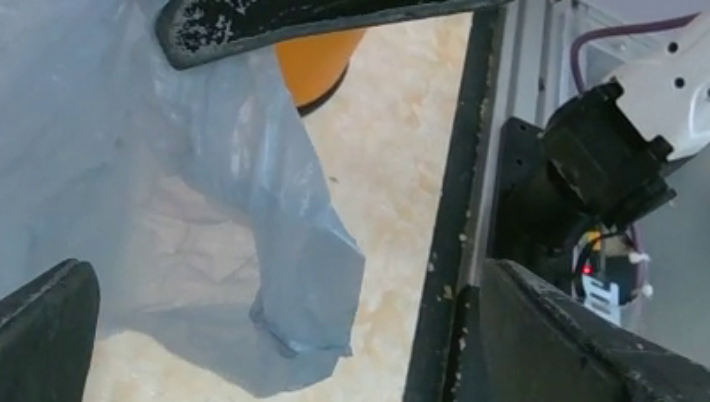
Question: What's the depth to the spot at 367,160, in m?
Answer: The spot at 367,160 sits 0.597 m from the camera.

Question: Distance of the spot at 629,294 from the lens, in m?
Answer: Measured from the camera, the spot at 629,294 is 0.627 m away.

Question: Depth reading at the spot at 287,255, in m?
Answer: The depth of the spot at 287,255 is 0.178 m.

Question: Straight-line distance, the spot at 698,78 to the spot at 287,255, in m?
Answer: The spot at 287,255 lies at a distance from the spot at 698,78 of about 0.372 m.

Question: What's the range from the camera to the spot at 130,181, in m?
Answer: The camera is separated from the spot at 130,181 by 0.187 m.

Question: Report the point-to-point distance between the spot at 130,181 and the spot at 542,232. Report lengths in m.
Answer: A straight line from the spot at 130,181 to the spot at 542,232 would be 0.448 m long.

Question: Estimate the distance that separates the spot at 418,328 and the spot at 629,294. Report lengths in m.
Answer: Taking depth into account, the spot at 418,328 and the spot at 629,294 are 0.194 m apart.

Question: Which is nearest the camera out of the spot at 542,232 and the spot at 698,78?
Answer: Comparing how far the spot at 542,232 and the spot at 698,78 are from the camera, the nearer is the spot at 698,78.

